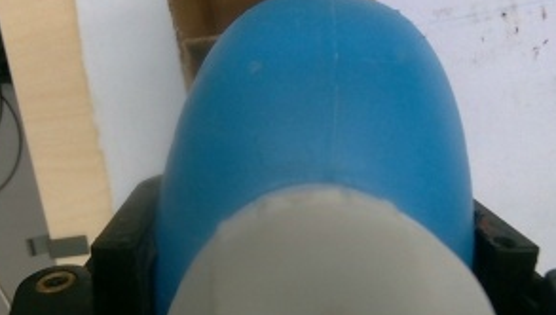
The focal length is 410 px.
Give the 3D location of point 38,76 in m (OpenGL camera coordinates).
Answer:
(-0.235, 0.079, -0.393)

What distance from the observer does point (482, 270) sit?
8.1 centimetres

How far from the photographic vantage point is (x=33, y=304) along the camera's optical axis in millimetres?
62

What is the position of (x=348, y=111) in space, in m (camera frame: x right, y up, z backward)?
(0.012, 0.008, -0.072)

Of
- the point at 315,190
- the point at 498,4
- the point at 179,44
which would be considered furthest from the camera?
the point at 498,4

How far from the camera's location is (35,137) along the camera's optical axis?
0.400 m

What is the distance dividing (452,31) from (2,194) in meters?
1.145

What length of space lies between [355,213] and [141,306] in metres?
0.043

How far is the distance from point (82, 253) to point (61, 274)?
0.385 m

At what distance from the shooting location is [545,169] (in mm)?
375

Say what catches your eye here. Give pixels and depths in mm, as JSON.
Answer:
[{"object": "white cap", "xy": [334, 312], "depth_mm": 53}]

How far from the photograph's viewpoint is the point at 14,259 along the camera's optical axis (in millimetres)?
1075

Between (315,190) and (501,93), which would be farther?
(501,93)

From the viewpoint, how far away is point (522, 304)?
7.7 cm

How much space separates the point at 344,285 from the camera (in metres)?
0.055

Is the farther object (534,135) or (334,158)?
(534,135)

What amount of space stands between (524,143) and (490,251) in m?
0.343

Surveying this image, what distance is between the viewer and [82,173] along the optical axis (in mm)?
401
